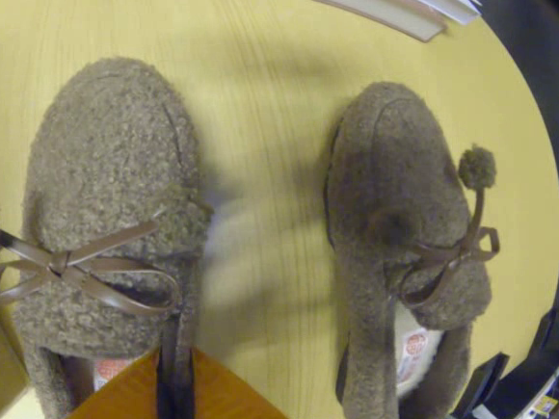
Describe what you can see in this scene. A pair of fuzzy brown shoes with bows sits on a pale yellow wooden table, seen from above. An orange, pointed object reaches in from the bottom edge, and part of what looks like a book or stack of paper is at the top. Dark objects are visible beyond the table's curved edge on the right.
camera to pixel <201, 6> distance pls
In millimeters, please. 185 mm
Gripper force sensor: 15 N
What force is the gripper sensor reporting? The gripper force sensor is reporting 15 N.
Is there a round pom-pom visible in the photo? Yes, there is a fuzzy pom-pom near the right side.
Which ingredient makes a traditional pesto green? Fresh basil
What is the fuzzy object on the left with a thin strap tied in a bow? It is a fuzzy brown slipper-style shoe.
